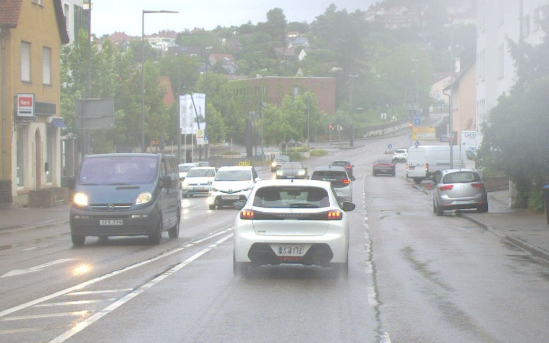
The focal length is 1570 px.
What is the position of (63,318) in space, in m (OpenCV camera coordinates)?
(-2.27, 1.58, 16.85)

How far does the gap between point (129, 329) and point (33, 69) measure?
135ft

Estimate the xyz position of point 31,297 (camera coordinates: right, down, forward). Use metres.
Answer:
(-3.01, 1.55, 19.39)

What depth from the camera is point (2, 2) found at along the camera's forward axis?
2178 inches

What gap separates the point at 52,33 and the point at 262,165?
378 inches

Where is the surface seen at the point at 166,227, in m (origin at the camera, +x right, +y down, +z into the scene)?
(-2.27, 1.16, 32.81)

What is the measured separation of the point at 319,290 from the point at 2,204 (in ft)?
107

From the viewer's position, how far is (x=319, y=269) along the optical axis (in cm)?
2176

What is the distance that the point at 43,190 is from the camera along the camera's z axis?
5782 centimetres

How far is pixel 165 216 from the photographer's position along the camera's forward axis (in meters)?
32.8

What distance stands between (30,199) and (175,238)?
2339cm

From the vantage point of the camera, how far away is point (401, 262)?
2823cm

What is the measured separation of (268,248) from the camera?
71.7ft

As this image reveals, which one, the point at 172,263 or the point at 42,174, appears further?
the point at 42,174

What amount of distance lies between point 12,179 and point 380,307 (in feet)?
124

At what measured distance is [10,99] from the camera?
180 ft

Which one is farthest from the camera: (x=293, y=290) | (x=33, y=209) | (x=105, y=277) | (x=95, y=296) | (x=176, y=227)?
(x=33, y=209)

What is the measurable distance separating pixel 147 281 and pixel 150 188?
11.0 m

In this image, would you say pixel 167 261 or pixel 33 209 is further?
pixel 33 209

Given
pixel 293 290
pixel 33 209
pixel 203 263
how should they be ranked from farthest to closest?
pixel 33 209 → pixel 203 263 → pixel 293 290

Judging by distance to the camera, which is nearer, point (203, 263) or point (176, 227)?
point (203, 263)

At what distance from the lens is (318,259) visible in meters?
21.7

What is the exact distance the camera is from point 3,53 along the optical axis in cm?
5482
